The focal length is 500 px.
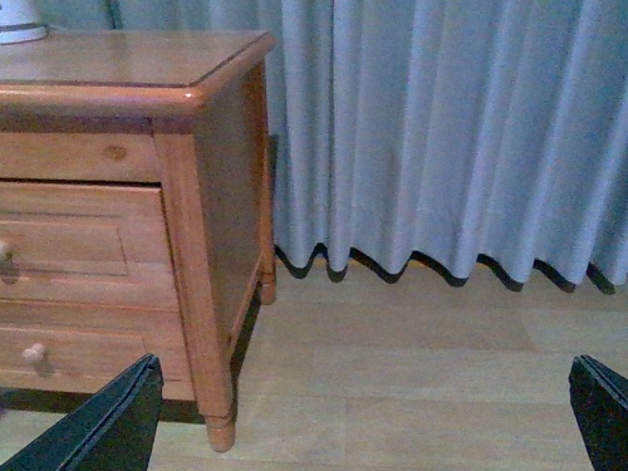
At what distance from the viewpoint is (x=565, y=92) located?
83.4 centimetres

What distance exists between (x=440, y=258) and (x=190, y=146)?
2.380 feet

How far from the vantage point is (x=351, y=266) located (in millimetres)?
1141

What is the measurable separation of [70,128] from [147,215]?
0.10m

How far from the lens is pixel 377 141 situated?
0.95 meters

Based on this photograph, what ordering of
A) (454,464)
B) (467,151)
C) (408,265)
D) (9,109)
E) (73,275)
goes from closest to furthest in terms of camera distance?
(9,109) < (73,275) < (454,464) < (467,151) < (408,265)

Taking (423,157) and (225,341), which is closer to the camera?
(225,341)

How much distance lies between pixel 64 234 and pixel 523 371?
29.05 inches

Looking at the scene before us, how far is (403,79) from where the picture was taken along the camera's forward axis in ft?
2.89

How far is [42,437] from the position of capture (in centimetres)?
7.4

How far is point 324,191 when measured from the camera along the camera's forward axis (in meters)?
1.02

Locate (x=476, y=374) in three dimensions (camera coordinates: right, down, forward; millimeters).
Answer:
(279, 239, 839)

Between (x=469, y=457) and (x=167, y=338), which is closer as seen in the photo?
(x=167, y=338)

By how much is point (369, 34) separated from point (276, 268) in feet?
1.75

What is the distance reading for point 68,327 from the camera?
56.1 cm

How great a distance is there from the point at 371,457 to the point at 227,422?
21.0 cm

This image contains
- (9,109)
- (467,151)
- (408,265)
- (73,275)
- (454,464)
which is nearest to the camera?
(9,109)

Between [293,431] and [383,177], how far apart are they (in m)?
0.51

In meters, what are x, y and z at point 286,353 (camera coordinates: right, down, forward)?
(-0.048, 0.213, 0.892)

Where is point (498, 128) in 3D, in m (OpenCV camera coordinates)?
(0.322, -0.186, 0.877)

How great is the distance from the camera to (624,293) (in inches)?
41.14

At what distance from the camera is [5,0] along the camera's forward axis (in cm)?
66.1

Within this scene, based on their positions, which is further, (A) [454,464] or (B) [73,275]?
(A) [454,464]
